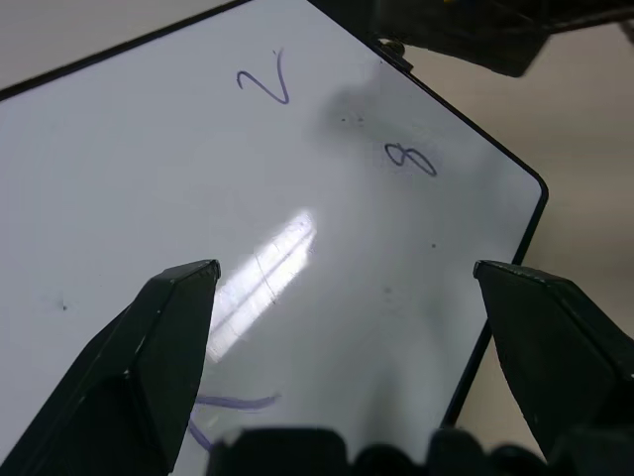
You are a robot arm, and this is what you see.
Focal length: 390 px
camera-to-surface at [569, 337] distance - 6.8 centimetres
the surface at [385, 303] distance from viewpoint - 16.5 centimetres
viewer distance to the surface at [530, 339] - 8.0 centimetres
